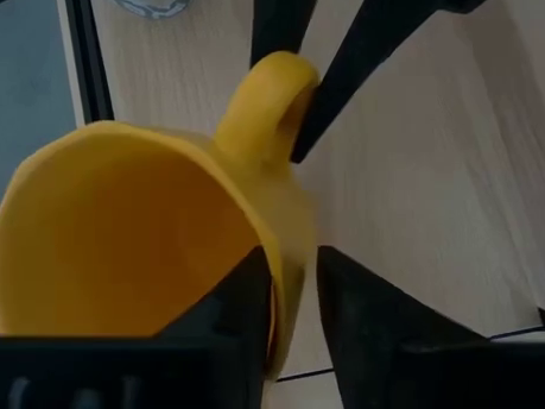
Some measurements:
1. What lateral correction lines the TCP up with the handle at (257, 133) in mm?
left 13 millimeters
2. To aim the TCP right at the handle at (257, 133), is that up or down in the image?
up
